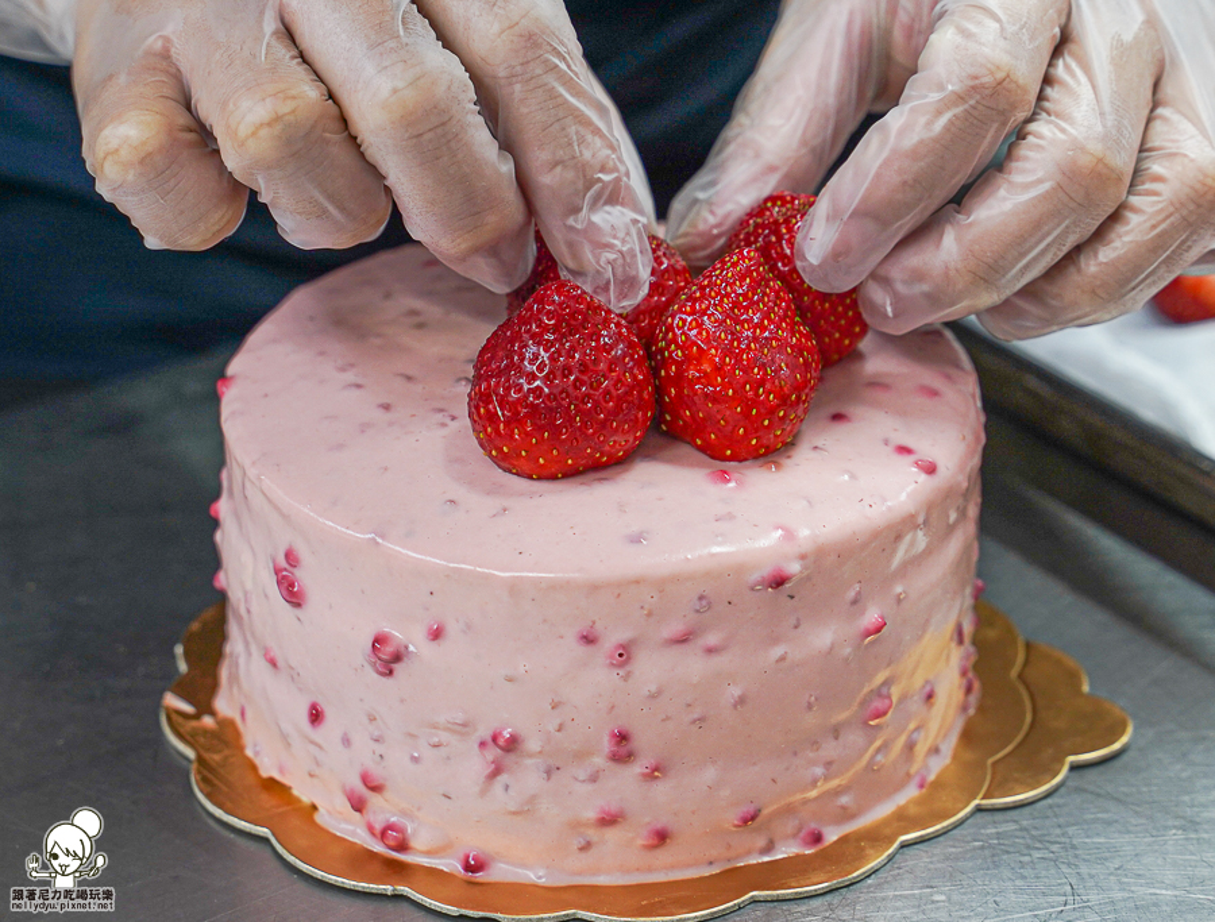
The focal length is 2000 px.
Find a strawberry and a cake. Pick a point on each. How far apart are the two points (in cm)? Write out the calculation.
Strawberry: at (733, 362), depth ≈ 41.4 cm
Cake: at (587, 604), depth ≈ 40.2 cm
Gap across the image ≈ 5.8 cm
Depth gap = 41.4 - 40.2 = 1.2 cm
Total distance = √(gap across the image² + depth gap²) = √(5.8² + 1.2²) = 5.9 cm
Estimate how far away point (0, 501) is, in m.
0.560
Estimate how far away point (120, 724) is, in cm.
48.2
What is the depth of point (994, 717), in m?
0.481
